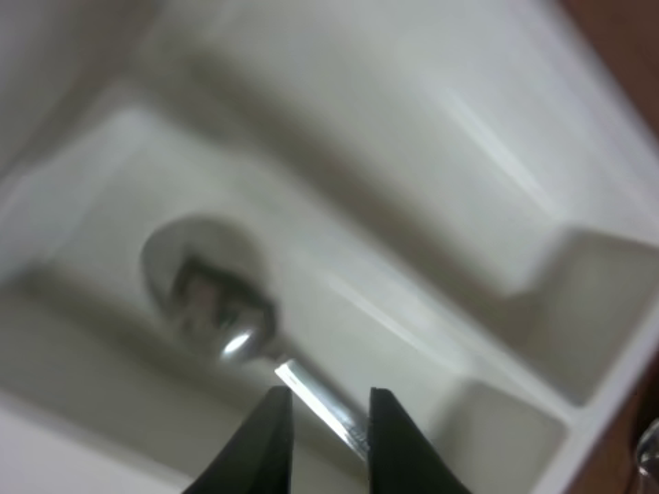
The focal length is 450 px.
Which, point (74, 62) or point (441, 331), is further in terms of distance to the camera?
point (441, 331)

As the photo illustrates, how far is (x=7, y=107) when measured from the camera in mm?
157

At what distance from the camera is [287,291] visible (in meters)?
0.201

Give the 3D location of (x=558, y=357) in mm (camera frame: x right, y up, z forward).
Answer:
(118, -57, 229)

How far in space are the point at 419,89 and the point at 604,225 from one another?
125 mm

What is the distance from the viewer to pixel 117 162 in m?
0.170

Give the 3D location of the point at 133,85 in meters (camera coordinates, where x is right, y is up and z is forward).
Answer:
(-0.061, 0.051, 0.139)

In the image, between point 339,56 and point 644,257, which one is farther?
point 644,257

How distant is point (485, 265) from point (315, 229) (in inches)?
3.84

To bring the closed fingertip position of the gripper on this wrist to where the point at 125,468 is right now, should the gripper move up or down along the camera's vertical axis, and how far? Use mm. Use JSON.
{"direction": "down", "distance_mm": 39}

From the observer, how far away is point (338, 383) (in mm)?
216

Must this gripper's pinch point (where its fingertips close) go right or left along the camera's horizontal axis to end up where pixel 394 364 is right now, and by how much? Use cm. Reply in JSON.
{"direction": "right", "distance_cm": 3.4}

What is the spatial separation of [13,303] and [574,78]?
23.4cm

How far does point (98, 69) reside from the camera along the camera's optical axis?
0.163 m

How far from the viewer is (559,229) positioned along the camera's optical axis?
0.250m

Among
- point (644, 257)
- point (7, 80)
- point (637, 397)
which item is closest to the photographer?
point (7, 80)

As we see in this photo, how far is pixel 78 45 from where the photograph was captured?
0.532ft

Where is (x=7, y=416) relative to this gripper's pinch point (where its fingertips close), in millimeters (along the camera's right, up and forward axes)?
(-98, -18, 40)

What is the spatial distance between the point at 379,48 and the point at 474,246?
0.108 metres

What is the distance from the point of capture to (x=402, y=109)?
20.8 centimetres

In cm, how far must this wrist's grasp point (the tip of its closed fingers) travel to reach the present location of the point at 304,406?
12.4

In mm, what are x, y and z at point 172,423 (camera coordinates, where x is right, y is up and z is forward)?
(-63, -71, 179)

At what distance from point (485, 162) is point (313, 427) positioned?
15.7cm

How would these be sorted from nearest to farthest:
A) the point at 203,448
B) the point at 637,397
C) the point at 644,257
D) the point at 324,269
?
the point at 203,448 < the point at 324,269 < the point at 644,257 < the point at 637,397

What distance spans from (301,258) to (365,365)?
65 mm

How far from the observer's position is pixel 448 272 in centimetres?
22.9

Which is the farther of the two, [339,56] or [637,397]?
[637,397]
